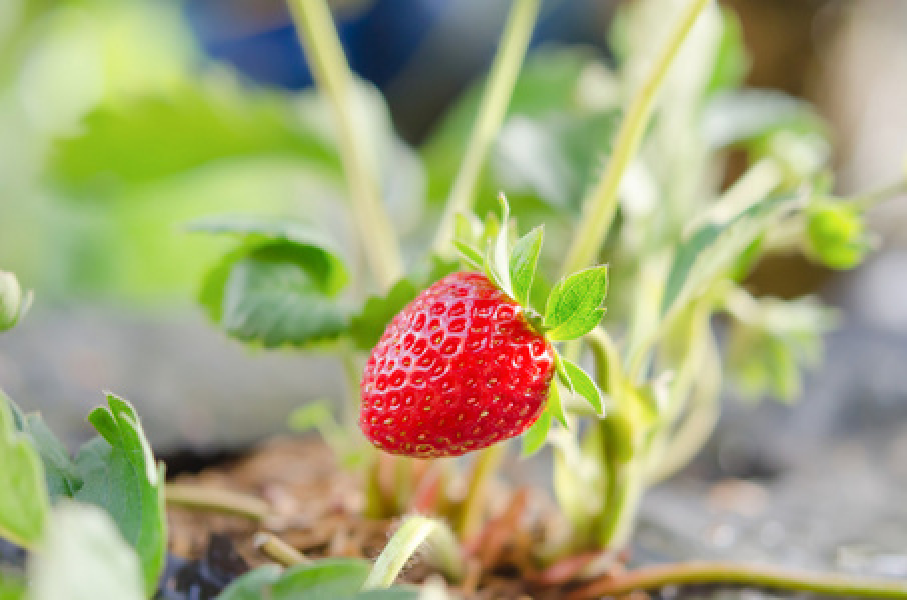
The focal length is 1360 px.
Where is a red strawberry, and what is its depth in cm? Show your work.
Position in the image: (455, 373)
Edge pixels: (367, 437), (525, 321)
Size in pixels = sqrt((525 - 367)^2 + (437 - 321)^2) = 196 px
Physical size ≈ 3.2 cm
Distance = focal length * physical size / size in pixels = 1360 * 3.2 / 196 = 22.2 cm
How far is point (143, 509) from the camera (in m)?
0.218
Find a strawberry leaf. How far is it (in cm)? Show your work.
Position in the image: (275, 283)
Edge pixels: (191, 229), (347, 321)
Size in pixels = sqrt((347 - 191)^2 + (321 - 229)^2) = 181 px
Physical size ≈ 3.5 cm
Distance = focal length * physical size / size in pixels = 1360 * 3.5 / 181 = 26.3 cm
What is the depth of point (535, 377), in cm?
22.4
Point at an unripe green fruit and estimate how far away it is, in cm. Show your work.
Position in the image: (837, 237)
Edge pixels: (819, 207), (855, 265)
Size in pixels = sqrt((855 - 819)^2 + (265 - 207)^2) = 68 px
Physical size ≈ 1.4 cm
Distance = focal length * physical size / size in pixels = 1360 * 1.4 / 68 = 28.0 cm
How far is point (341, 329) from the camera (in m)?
0.262
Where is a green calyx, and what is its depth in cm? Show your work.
Position in the image: (559, 303)
Edge pixels: (499, 197), (597, 415)
Size in pixels = sqrt((597 - 499)^2 + (415 - 197)^2) = 239 px
Physical size ≈ 3.9 cm
Distance = focal length * physical size / size in pixels = 1360 * 3.9 / 239 = 22.2 cm
